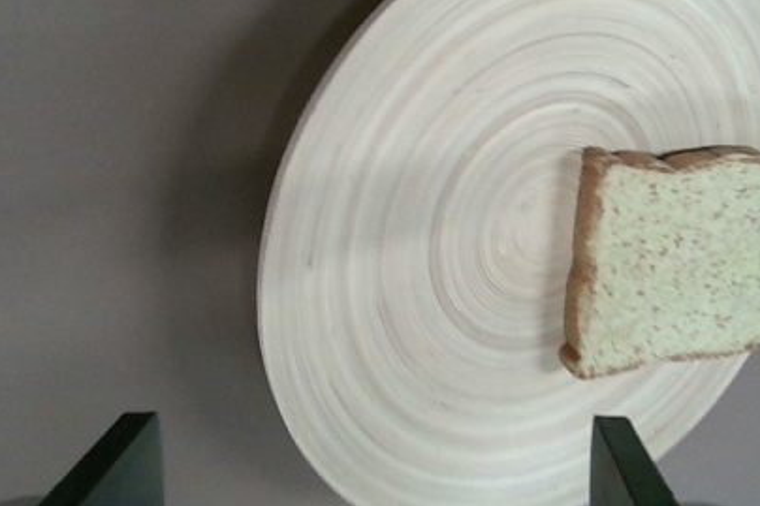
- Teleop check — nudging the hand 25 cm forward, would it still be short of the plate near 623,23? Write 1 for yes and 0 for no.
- 0
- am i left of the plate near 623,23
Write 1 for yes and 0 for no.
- 1
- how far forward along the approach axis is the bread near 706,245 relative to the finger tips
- Approx. 20.7 cm.
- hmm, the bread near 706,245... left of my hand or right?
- Right.
